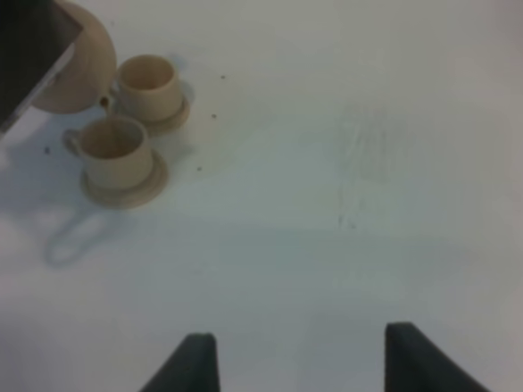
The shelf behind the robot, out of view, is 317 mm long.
Operator: Figure out whether the teacups at [114, 150] lies left or right of the hand.
Robot: left
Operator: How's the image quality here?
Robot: The image is soft and a bit blurry, with a pale, washed-out look.
Operator: How far forward is the teacups at [114, 150], measured from the fingertips along where the gripper points? Answer in centimetres. Spell it out.
Robot: thirty-six centimetres
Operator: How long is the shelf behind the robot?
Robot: The shelf is 317 mm long.
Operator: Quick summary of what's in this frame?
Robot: A beige vessel is tipped over a small beige cup on a saucer, with another cup just behind it, all on a pale surface with the dark gripper tips showing at the bottom edge.
